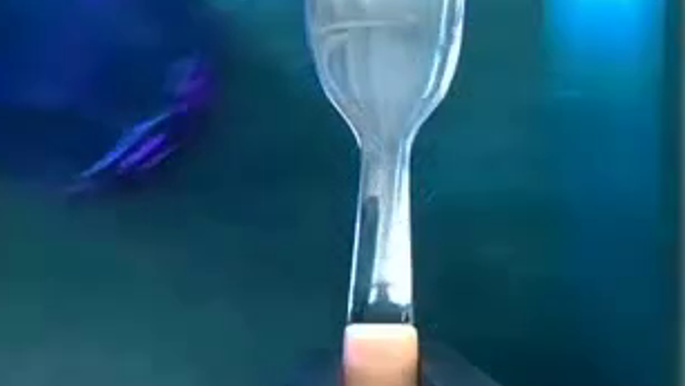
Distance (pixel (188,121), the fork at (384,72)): 0.064 meters.
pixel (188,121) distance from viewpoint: 0.166 meters.
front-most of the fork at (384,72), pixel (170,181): The fork at (384,72).
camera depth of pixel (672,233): 0.136 meters.
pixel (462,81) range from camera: 0.154 meters.
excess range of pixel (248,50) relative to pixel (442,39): 0.050 meters.
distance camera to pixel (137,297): 0.159 meters.
